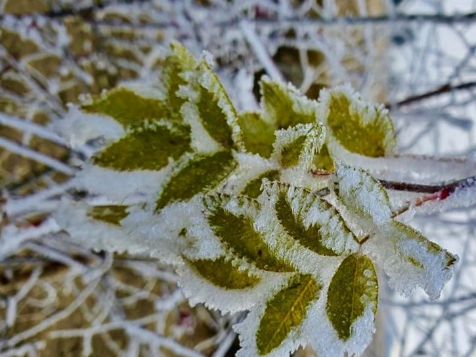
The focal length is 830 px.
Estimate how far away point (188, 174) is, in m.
0.203
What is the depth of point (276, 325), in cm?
18.0
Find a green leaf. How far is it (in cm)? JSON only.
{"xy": [146, 147], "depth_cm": 20.7}
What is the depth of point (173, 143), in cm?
20.7
